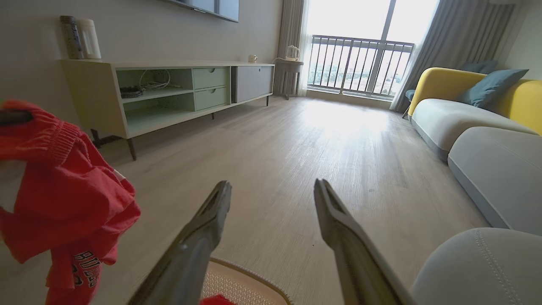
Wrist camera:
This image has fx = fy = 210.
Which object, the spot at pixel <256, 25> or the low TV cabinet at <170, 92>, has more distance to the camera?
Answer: The spot at pixel <256, 25>
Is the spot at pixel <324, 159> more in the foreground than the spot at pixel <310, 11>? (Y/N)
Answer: Y
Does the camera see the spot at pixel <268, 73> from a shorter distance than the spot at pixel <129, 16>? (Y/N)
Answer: N
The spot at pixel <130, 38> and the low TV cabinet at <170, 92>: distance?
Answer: Roughly 0.48 m
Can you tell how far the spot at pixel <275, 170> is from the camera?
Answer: Roughly 1.20 m
